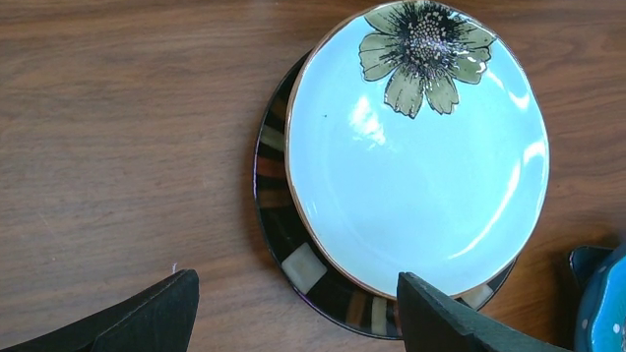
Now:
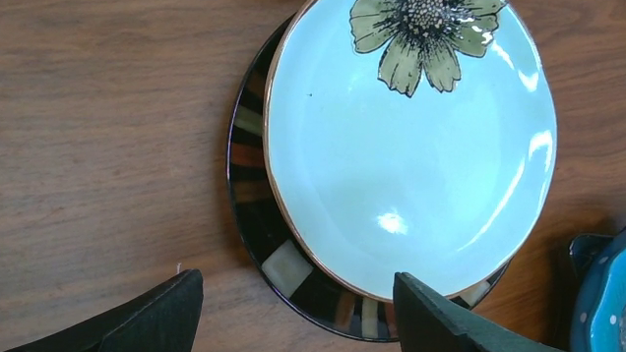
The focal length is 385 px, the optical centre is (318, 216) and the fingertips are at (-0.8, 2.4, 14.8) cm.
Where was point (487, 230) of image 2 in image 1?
[486, 235]
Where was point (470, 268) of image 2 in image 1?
[472, 272]
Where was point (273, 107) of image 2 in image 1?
[293, 126]
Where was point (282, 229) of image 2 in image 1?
[301, 232]
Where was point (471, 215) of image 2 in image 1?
[471, 223]
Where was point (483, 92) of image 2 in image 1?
[480, 114]
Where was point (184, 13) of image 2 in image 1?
[219, 50]
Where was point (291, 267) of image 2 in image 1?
[308, 267]
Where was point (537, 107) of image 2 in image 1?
[529, 125]
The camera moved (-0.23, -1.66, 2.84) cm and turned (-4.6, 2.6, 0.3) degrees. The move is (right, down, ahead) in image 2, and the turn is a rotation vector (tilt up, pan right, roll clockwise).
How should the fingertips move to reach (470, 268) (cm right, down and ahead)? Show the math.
In image 1: (472, 272)
Lens distortion: small
With the camera's turn undone = (472, 272) rotated by (4.6, -2.6, -0.3) degrees = (451, 239)
Disparity in y = 239 − 268 = -29 px
Pixels from centre = 239 − 216 = 23 px
Depth = (focal length × move down − pixels from centre × move ahead) / disparity = (385 × (-1.66) − 23 × 2.84) / (-29) = (-639.1 − 65.32) / (-29) = -704.42 / (-29) = 24.3 cm
Right of the camera = (x − centre x) × depth / focal length = (470 − 318) × 24.3 / 385 = 9.6 cm
Down from the camera = (y − centre y) × depth / focal length = (268 − 216) × 24.3 / 385 = 3.3 cm
Offset = (right, down, depth) − fingertips = (9.6, 3.3, 24.3) − (-0.8, 2.4, 14.8) = (10.4, 0.9, 9.5) cm
Between the fingers? no
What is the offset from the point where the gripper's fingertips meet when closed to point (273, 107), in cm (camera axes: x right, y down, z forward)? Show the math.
In image 1: (293, 126)
Lens distortion: small
With the camera's turn undone = (293, 126) rotated by (4.6, -2.6, -0.3) degrees = (274, 92)
Disparity in y = 92 − 107 = -15 px
Pixels from centre = 92 − 216 = -124 px
Depth = (focal length × move down − pixels from centre × move ahead) / disparity = (385 × (-1.66) − (-124) × 2.84) / (-15) = (-639.1 − (-352.16)) / (-15) = -286.94 / (-15) = 19.1 cm
Right of the camera = (x − centre x) × depth / focal length = (273 − 318) × 19.1 / 385 = -2.2 cm
Down from the camera = (y − centre y) × depth / focal length = (107 − 216) × 19.1 / 385 = -5.4 cm
Offset = (right, down, depth) − fingertips = (-2.2, -5.4, 19.1) − (-0.8, 2.4, 14.8) = (-1.4, -7.8, 4.3) cm
Between the fingers? no
